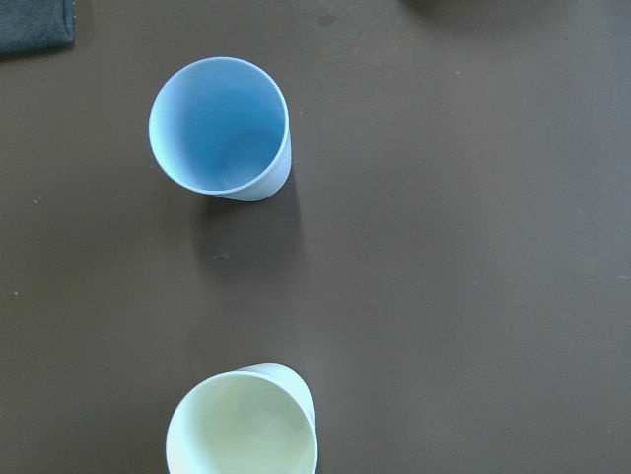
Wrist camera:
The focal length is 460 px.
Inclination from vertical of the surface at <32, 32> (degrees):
88°
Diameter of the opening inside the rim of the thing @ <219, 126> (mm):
72 mm
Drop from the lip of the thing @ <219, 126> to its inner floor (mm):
81 mm
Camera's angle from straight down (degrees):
8°
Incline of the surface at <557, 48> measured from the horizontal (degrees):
0°
